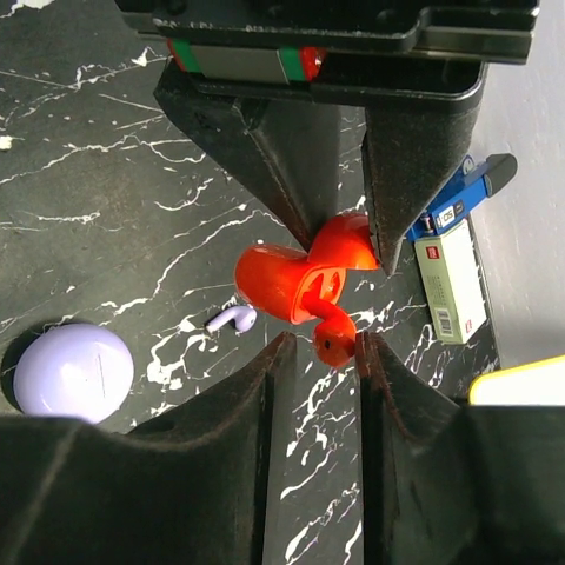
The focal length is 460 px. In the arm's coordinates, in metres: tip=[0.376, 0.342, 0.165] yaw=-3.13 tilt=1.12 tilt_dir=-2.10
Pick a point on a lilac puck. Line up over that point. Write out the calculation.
Lilac puck: pixel (73, 371)
Where the gripper would land: (325, 338)
Error right in the picture ≈ -0.033 m
Error up in the picture ≈ -0.022 m
Picture right, in the arm's axes = (cos(yaw), sin(yaw)) = (cos(-3.13), sin(-3.13)) = (-1.000, -0.012)
Picture up, in the arm's axes = (-sin(yaw), cos(yaw)) = (0.012, -1.000)
Move = error right * picture right + error up * picture up = -0.033 * (-1.000, -0.012) + (-0.022) * (0.012, -1.000) = (0.033, 0.022) m
Goal = tip + move = (0.376, 0.342) + (0.033, 0.022) = (0.409, 0.364) m
Length of the move = sqrt(0.033^2 + 0.022^2) = 0.040 m
Lined up before the move (within 0.02 m)? 0.040 >= 0.02, so no
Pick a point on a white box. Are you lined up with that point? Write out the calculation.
White box: pixel (447, 264)
Where the gripper would land: (325, 338)
Error right in the picture ≈ 0.279 m
Error up in the picture ≈ 0.039 m
Picture right, in the arm's axes = (cos(yaw), sin(yaw)) = (cos(-3.13), sin(-3.13)) = (-1.000, -0.012)
Picture up, in the arm's axes = (-sin(yaw), cos(yaw)) = (0.012, -1.000)
Move = error right * picture right + error up * picture up = 0.279 * (-1.000, -0.012) + 0.039 * (0.012, -1.000) = (-0.279, -0.042) m
Goal = tip + move = (0.376, 0.342) + (-0.279, -0.042) = (0.097, 0.300) m
Length of the move = sqrt((-0.279)^2 + (-0.042)^2) = 0.282 m
Lined up (within 0.02 m)? 0.282 >= 0.02, so no
